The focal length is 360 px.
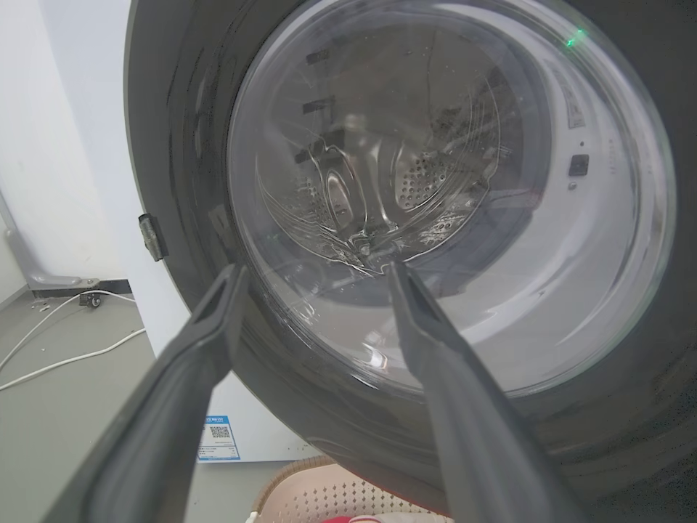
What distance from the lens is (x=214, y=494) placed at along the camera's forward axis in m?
0.552

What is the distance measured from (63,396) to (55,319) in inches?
14.06

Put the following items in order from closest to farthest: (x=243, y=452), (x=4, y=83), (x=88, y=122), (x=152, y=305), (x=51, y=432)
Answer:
(x=88, y=122) < (x=152, y=305) < (x=243, y=452) < (x=51, y=432) < (x=4, y=83)

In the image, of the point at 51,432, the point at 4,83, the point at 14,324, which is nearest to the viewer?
the point at 51,432

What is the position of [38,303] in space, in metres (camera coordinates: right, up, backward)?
(-0.984, -0.134, -1.044)

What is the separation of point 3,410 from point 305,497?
2.400 feet

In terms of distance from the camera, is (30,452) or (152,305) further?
(30,452)

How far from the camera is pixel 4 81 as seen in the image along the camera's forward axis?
2.519 feet

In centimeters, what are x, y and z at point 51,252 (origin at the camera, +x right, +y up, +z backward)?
(-89.8, 2.6, -99.8)

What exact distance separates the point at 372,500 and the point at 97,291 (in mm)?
1005

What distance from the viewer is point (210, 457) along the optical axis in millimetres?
557

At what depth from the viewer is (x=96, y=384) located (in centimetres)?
76.1

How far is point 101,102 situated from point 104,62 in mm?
34

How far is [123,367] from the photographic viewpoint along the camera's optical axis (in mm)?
806

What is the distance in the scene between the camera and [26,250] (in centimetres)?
98.4

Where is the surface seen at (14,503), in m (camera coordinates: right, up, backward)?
(-0.552, -0.404, -0.531)

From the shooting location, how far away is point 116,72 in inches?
11.57

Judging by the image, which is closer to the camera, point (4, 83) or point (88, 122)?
point (88, 122)

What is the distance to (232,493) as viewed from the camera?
0.551 metres

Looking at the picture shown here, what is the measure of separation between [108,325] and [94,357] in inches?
5.16

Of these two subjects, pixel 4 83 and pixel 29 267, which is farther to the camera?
pixel 29 267

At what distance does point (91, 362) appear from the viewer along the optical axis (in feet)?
2.680

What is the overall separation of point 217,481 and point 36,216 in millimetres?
918
